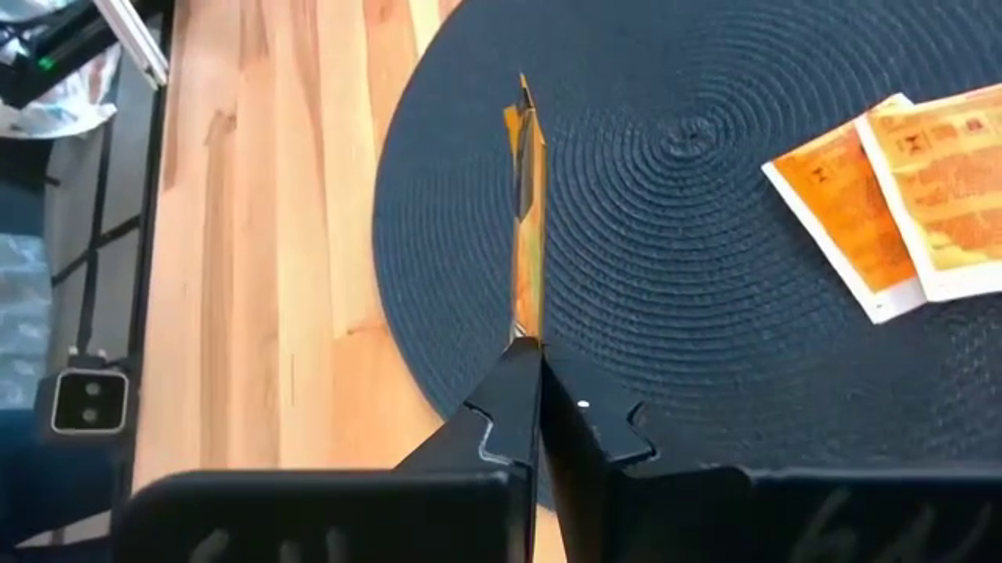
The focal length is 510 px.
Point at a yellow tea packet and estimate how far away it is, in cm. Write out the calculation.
Pixel: (822, 179)
Opposite edges: (807, 144), (893, 316)
Size in pixels = sqrt((893 - 807)**2 + (316 - 144)**2) = 192 px
Actual size ~ 8.1 cm
Distance from the camera = focal length * actual size / size in pixels = 510 * 8.1 / 192 = 21.5 cm
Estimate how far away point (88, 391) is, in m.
0.346
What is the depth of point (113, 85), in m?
2.350
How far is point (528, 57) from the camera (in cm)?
31.2
